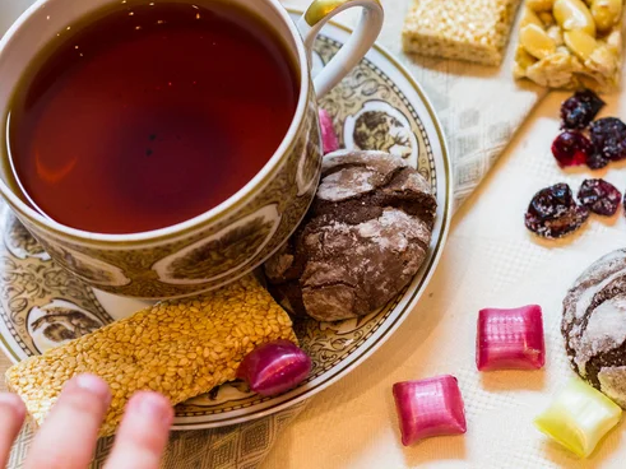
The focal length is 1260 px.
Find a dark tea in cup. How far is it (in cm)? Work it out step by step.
Position in the image: (149, 112)
Endpoints: (14, 171), (292, 54)
Size in pixels = sqrt((292 - 14)**2 + (171 - 54)**2) = 302 px
Actual size ~ 7.9 cm
Depth = focal length * actual size / size in pixels = 1260 * 7.9 / 302 = 33.0 cm
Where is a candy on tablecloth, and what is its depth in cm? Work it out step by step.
Position in the image: (579, 417)
Endpoints: (537, 427), (618, 407)
Size in pixels = sqrt((618 - 537)**2 + (427 - 407)**2) = 83 px
Actual size ~ 2.2 cm
Depth = focal length * actual size / size in pixels = 1260 * 2.2 / 83 = 33.4 cm
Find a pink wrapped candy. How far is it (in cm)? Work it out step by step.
Position in the image: (274, 367)
Endpoints: (237, 376), (310, 360)
Size in pixels = sqrt((310 - 237)**2 + (376 - 360)**2) = 75 px
Actual size ~ 1.9 cm
Depth = focal length * actual size / size in pixels = 1260 * 1.9 / 75 = 31.9 cm
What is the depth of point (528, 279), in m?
0.364
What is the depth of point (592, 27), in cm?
38.3
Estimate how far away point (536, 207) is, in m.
0.368
